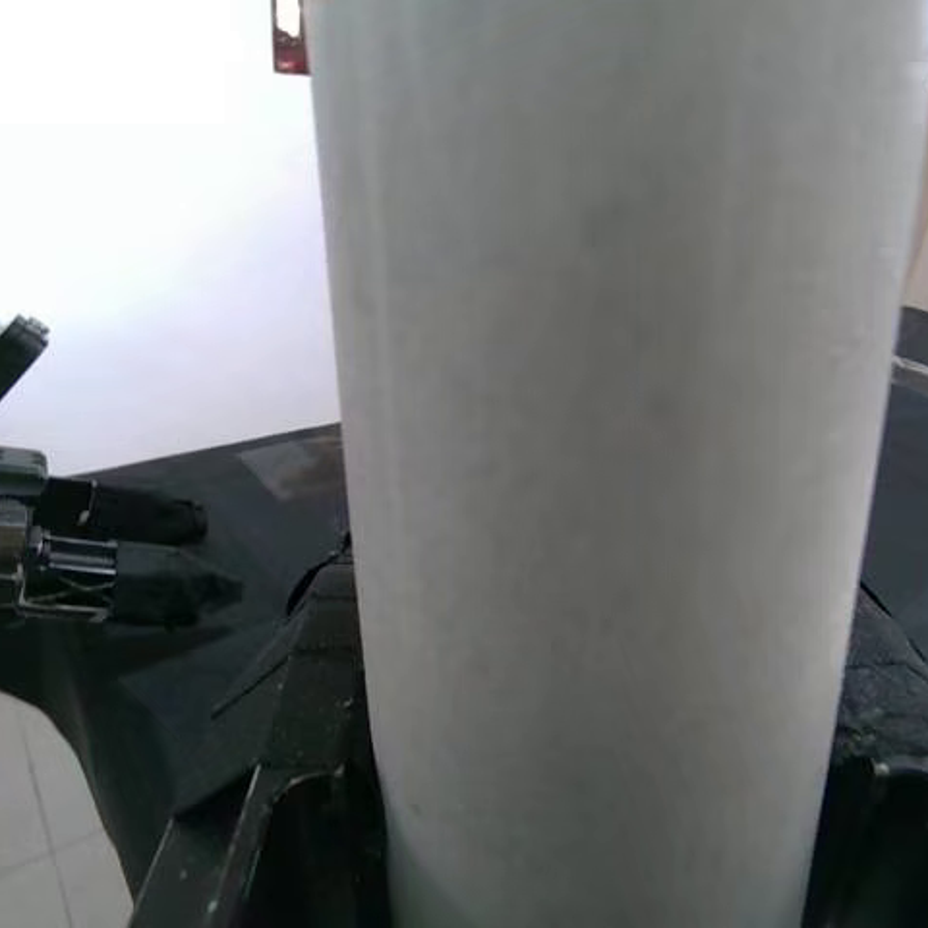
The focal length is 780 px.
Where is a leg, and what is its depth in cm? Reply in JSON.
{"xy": [606, 445], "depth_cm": 4.9}
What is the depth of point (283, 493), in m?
0.397
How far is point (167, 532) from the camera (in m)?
0.334
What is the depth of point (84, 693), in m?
0.273
